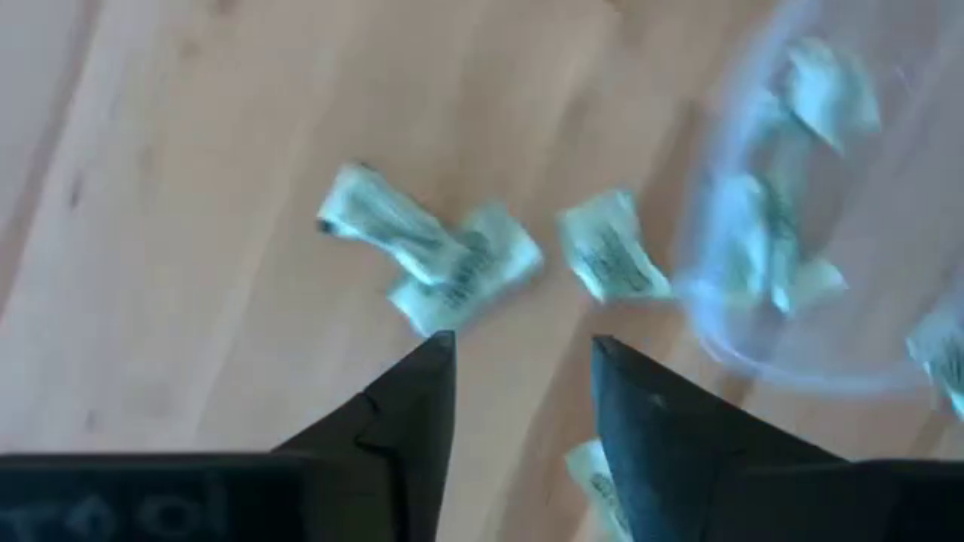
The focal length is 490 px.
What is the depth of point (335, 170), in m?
0.20
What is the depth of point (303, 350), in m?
0.21
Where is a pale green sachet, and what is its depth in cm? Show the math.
Pixel: (500, 262)
Endpoints: (410, 321), (522, 227)
Span in the image = √((522 − 410)² + (321 − 227)²) = 146 px
Physical span ≈ 6.1 cm
Distance from the camera = focal length × physical span / span in the image = 490 × 6.1 / 146 = 20.5 cm
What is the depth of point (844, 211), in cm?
20.9
